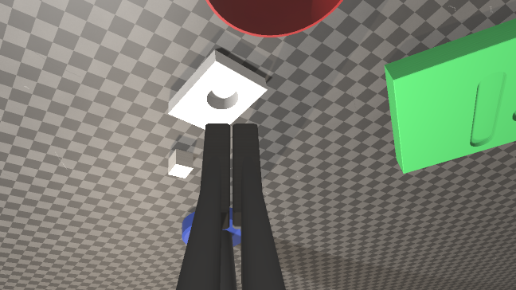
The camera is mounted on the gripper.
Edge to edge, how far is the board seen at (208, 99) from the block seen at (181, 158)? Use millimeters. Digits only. 51
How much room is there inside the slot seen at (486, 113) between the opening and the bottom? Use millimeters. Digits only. 5
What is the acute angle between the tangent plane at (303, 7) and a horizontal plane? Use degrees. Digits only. 90
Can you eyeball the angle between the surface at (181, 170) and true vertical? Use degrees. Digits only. 90
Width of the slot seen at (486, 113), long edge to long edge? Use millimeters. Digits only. 25
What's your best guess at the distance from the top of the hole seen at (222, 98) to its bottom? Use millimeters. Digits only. 14
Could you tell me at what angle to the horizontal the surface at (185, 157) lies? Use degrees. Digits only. 90
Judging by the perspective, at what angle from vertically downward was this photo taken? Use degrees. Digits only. 52
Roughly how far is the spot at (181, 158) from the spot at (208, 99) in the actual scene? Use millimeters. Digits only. 85
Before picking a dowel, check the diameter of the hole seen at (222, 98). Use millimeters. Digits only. 27
